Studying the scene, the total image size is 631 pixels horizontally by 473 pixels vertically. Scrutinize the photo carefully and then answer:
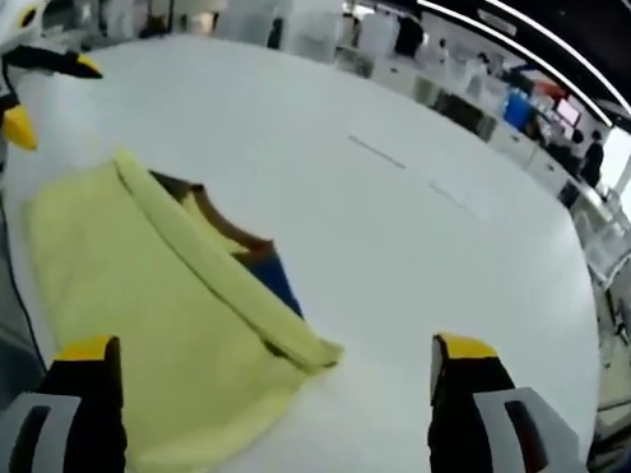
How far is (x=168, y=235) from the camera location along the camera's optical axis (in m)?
0.238

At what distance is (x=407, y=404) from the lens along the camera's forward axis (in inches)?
7.48

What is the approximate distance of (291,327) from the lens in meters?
0.202

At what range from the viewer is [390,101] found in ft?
2.641

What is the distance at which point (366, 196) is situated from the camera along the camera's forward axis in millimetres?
374

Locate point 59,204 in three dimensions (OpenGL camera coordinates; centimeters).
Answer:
(-30.0, 3.4, -21.1)

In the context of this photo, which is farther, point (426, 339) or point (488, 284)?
point (488, 284)

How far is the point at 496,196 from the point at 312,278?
0.508 meters

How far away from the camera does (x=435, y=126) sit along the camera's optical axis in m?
0.741

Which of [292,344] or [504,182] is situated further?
[504,182]

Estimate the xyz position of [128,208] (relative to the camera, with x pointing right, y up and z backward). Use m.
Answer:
(-0.206, 0.029, -0.247)

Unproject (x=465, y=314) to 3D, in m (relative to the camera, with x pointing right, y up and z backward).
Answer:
(0.177, -0.091, -0.271)

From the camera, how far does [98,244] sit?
20.7 centimetres

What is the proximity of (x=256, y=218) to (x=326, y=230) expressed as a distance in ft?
0.263

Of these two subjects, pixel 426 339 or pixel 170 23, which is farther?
pixel 170 23

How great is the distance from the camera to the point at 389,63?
1.941 m

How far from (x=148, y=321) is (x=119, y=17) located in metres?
6.050

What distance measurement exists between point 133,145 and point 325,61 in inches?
125.34

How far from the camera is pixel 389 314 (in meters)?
0.251

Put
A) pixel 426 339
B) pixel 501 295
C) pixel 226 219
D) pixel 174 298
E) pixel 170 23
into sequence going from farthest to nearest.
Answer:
pixel 170 23, pixel 501 295, pixel 226 219, pixel 426 339, pixel 174 298

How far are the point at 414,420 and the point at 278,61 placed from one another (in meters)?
1.142

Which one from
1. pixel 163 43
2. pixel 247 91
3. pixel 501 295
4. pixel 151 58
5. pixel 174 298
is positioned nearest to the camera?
pixel 174 298

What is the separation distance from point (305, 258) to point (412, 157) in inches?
14.45
